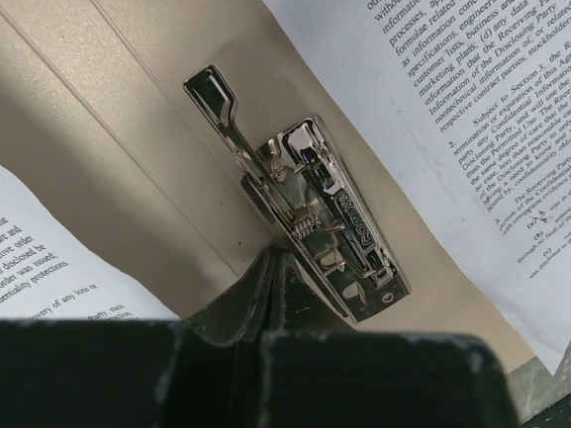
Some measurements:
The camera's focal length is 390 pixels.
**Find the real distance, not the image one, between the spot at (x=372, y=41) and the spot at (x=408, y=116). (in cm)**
roughly 3.0 centimeters

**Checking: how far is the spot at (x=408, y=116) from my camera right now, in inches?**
roughly 5.4 inches

